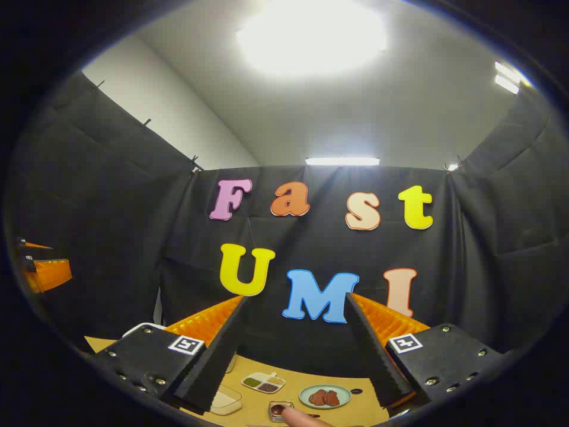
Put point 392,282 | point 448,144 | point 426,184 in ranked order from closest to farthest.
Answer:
point 392,282 → point 426,184 → point 448,144

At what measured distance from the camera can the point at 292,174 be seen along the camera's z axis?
1165 millimetres

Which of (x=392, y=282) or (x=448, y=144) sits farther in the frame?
(x=448, y=144)

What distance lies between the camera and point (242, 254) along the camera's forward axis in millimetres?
1006

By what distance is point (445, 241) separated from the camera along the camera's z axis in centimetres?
72.0

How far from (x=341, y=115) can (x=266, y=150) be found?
1.459 meters

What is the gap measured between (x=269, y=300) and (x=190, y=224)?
0.716 metres

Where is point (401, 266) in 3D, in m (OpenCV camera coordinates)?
(0.555, 0.288, 0.756)

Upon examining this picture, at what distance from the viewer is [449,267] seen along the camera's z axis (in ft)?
2.109

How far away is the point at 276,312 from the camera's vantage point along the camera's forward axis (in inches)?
32.79

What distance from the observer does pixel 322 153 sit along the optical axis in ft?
9.482

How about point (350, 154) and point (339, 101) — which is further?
point (350, 154)

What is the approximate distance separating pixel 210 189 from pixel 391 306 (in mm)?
1284

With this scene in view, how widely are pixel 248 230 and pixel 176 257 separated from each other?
1.702 ft

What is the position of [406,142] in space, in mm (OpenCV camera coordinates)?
(1686, -1152, 2089)

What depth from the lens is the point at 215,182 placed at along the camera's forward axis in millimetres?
1211

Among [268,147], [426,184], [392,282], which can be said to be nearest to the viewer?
[392,282]

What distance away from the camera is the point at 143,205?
1.036 m

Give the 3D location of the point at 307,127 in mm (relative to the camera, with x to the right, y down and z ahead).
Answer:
(306, -1352, 2399)

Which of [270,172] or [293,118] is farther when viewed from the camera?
[293,118]

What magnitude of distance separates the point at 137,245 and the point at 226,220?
27.51 inches

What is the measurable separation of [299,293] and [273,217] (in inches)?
18.85

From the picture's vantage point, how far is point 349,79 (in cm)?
146.1
